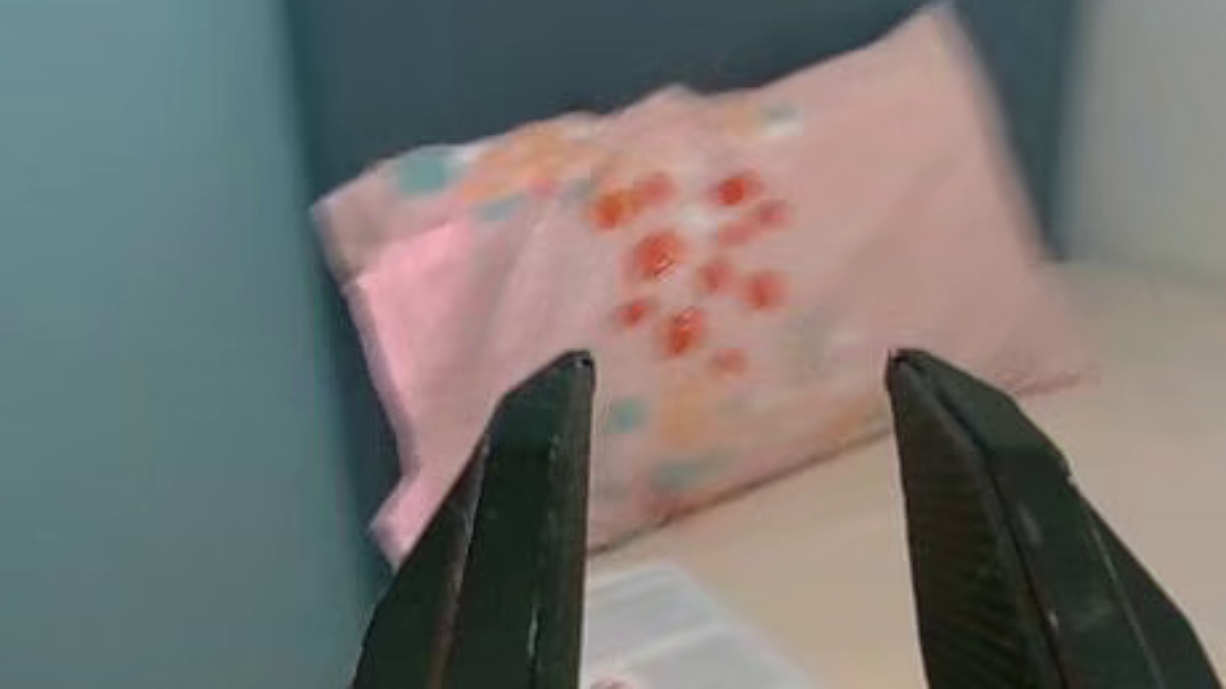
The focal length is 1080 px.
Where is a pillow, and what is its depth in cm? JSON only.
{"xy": [735, 248], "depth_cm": 85.4}
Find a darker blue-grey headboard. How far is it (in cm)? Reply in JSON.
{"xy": [477, 3], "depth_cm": 88.0}
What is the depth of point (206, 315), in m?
0.927
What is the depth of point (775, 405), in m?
0.869
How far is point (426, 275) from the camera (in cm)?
80.4
